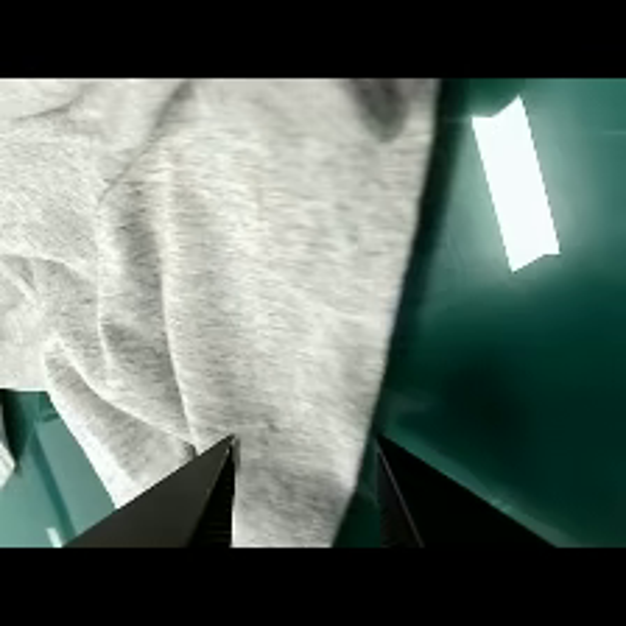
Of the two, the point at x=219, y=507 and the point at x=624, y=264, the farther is the point at x=219, y=507.
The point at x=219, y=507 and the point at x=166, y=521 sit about twenty-eight millimetres from each other.
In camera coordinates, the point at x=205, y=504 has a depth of one hundred thirty-three millimetres.
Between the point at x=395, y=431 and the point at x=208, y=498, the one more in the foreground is the point at x=208, y=498.
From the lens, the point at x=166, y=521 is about one hundred eighteen millimetres away.
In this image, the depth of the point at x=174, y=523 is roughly one hundred nineteen millimetres.
